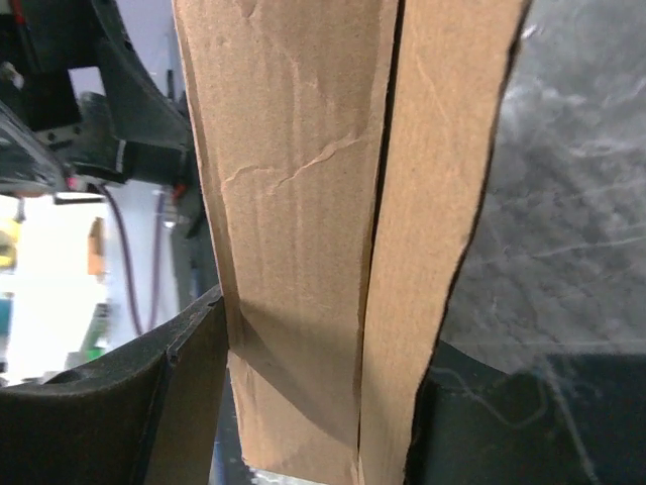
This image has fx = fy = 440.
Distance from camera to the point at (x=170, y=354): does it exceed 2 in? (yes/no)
Yes.
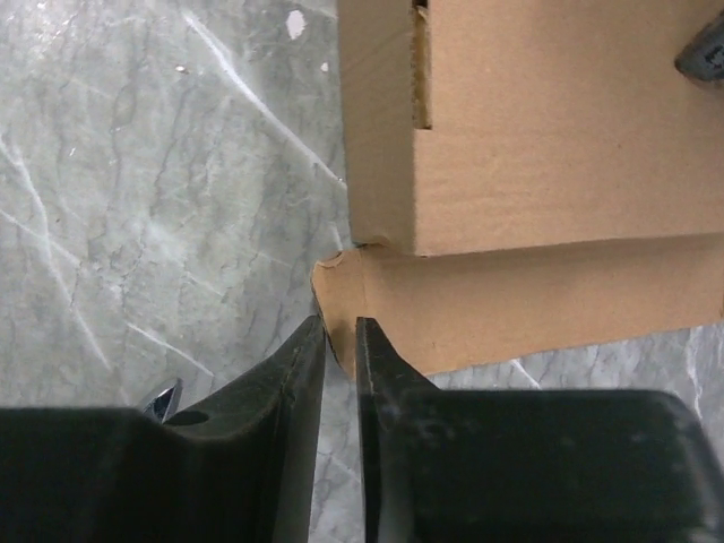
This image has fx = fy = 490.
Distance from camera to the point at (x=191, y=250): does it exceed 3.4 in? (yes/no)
Yes.
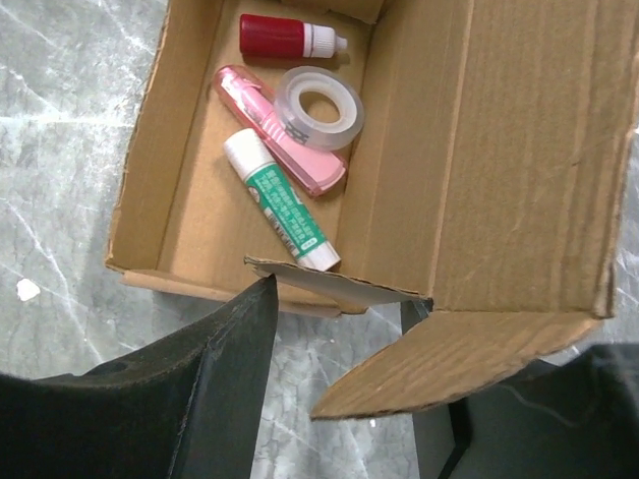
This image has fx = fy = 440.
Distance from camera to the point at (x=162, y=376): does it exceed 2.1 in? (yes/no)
Yes.
